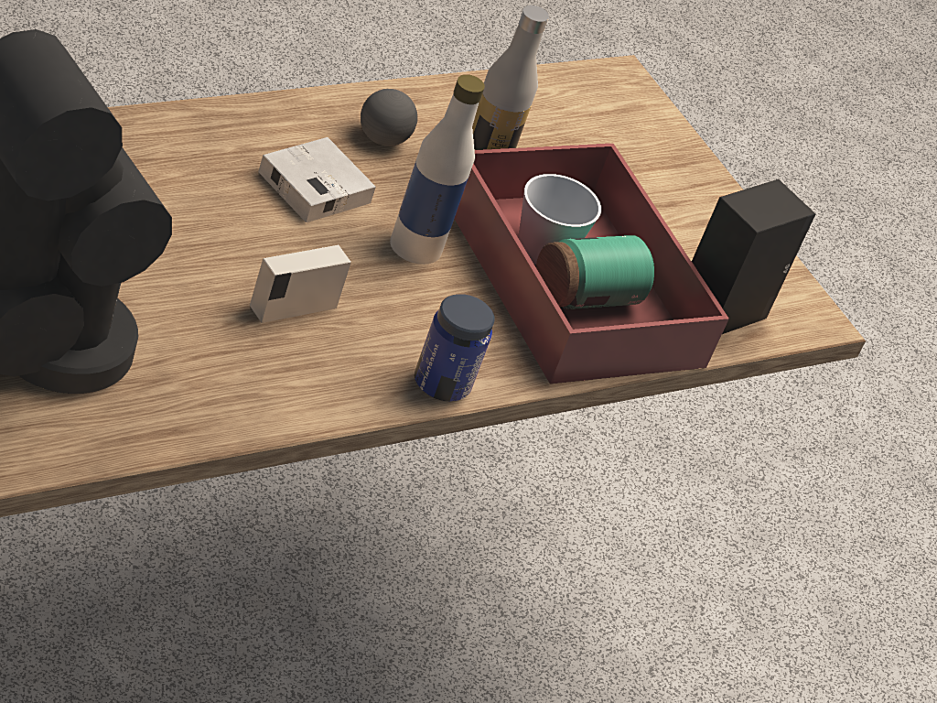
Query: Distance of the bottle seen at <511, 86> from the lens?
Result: 2.76 metres
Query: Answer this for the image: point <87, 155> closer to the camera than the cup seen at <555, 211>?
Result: yes
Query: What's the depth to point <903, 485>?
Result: 3.77 metres
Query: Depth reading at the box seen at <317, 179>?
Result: 2.74 metres
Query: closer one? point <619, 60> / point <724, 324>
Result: point <724, 324>
